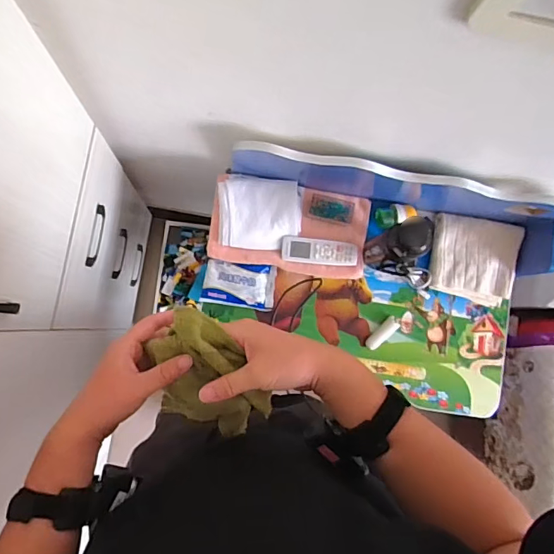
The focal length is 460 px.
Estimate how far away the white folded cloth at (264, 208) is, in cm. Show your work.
Edges: (219, 212), (301, 212)
True span across the line of sight ≈ 16.8 cm
Span in pixels = 301 - 219 = 82 px
Depth = focal length · true span / span in pixels = 460 · 16.8 / 82 = 94.2 cm
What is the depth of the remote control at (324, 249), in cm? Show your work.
Edges: (280, 247), (358, 256)
True span across the line of sight ≈ 16.3 cm
Span in pixels = √((358 - 280)² + (256 - 247)²) = 79 px
Depth = focal length · true span / span in pixels = 460 · 16.3 / 79 = 94.9 cm
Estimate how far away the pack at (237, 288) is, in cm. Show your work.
Edges: (203, 279), (274, 290)
True span across the line of sight ≈ 14.8 cm
Span in pixels = √((274 - 203)² + (290 - 279)²) = 72 px
Depth = focal length · true span / span in pixels = 460 · 14.8 / 72 = 94.6 cm
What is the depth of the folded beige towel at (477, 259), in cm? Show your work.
Edges: (431, 253), (515, 269)
True span across the line of sight ≈ 18.4 cm
Span in pixels = √((515 - 431)² + (269 - 253)²) = 86 px
Depth = focal length · true span / span in pixels = 460 · 18.4 / 86 = 98.4 cm
